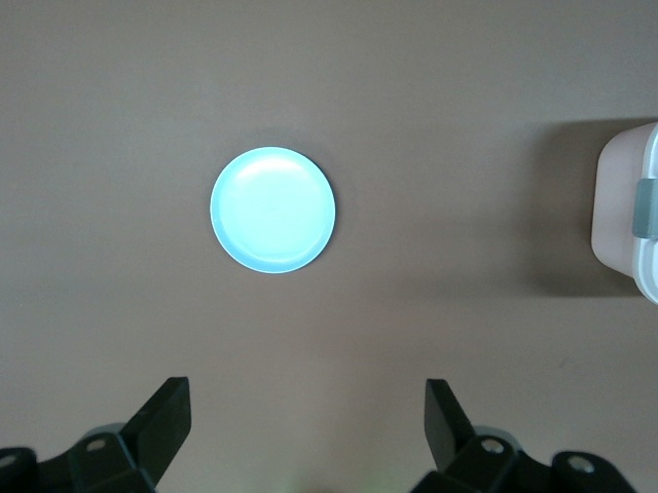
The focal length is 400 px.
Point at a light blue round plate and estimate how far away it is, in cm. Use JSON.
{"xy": [273, 209], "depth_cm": 59.3}
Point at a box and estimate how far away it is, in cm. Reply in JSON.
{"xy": [627, 211], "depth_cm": 47.3}
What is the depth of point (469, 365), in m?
0.630
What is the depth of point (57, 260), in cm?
63.3
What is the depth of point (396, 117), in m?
0.566
